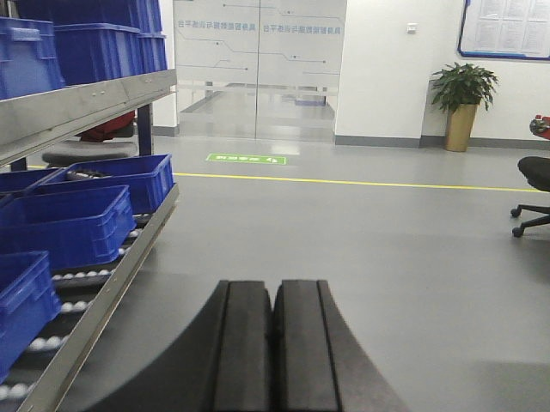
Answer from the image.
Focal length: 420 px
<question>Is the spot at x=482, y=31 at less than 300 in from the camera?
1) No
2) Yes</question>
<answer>2</answer>
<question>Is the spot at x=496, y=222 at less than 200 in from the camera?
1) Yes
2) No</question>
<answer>1</answer>
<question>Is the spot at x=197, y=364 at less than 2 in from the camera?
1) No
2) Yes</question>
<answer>1</answer>
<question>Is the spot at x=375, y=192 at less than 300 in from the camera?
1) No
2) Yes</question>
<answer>2</answer>
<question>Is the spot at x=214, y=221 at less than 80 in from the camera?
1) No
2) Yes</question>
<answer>1</answer>
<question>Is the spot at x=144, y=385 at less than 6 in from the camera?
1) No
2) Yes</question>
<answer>2</answer>
